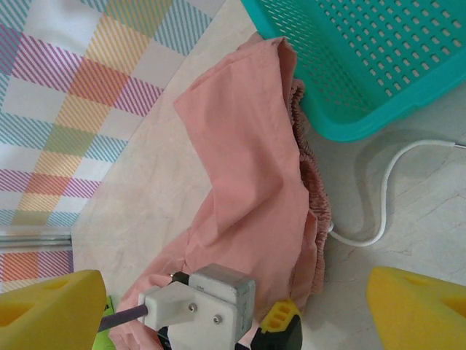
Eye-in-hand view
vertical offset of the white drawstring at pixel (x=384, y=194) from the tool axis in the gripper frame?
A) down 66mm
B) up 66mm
A
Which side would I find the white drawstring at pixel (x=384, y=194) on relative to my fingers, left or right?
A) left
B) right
B
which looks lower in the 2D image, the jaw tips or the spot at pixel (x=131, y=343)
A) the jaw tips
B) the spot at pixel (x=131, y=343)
B
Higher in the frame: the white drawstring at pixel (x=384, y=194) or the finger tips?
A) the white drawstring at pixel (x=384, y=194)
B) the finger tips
A
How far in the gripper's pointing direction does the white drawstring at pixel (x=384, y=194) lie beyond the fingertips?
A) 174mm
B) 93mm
A
